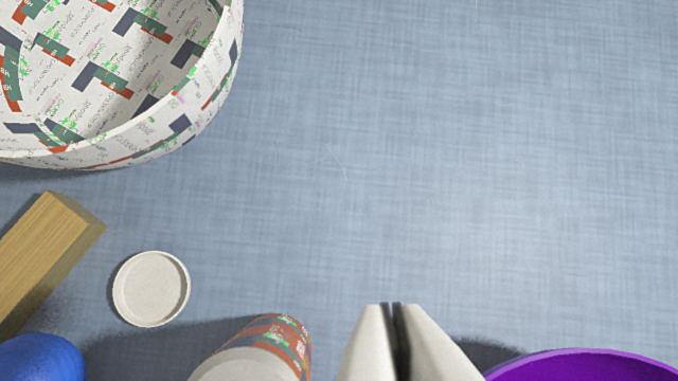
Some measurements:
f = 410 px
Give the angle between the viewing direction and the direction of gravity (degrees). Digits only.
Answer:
11
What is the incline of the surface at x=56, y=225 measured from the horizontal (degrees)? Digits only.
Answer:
0
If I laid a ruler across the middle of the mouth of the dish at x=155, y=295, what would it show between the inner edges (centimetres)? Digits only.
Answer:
5
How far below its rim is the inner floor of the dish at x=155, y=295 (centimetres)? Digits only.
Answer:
1
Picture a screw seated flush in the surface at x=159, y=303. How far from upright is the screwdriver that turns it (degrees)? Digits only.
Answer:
0
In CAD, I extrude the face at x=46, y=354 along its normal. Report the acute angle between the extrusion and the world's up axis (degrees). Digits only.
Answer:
63
